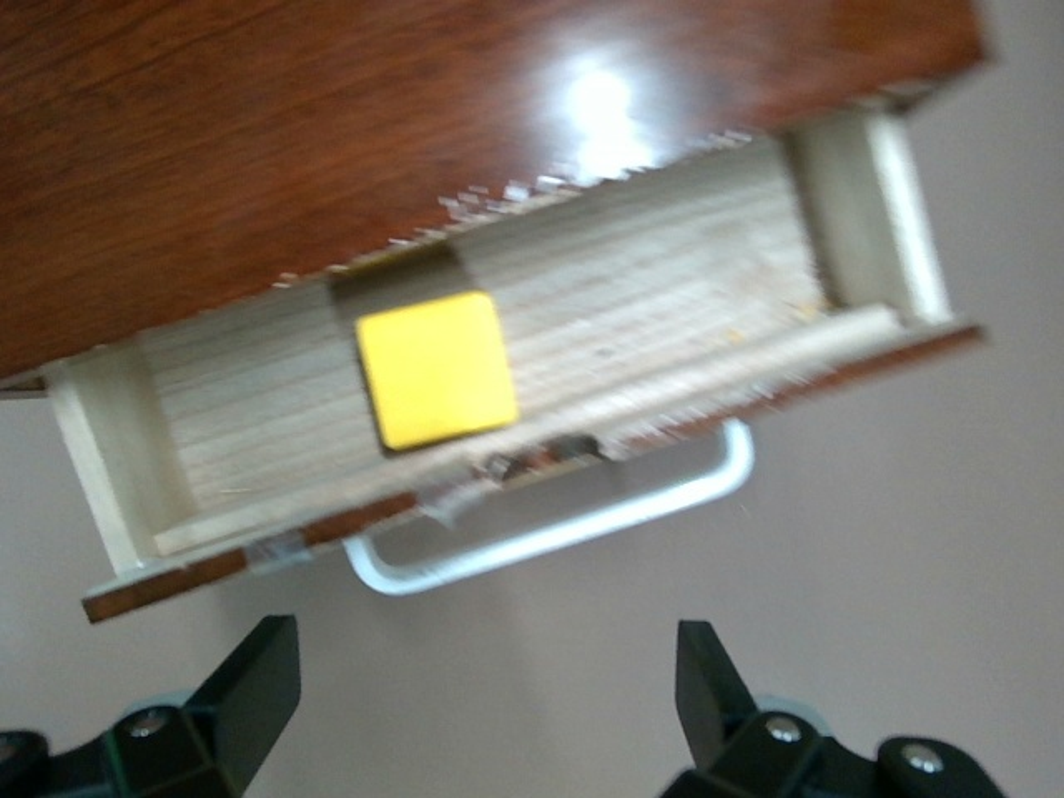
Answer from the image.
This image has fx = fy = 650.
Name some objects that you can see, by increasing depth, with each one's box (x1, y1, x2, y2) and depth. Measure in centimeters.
1. yellow square block: [356, 291, 519, 451]; 23.5 cm
2. brown wooden drawer cabinet: [0, 0, 979, 620]; 28.5 cm

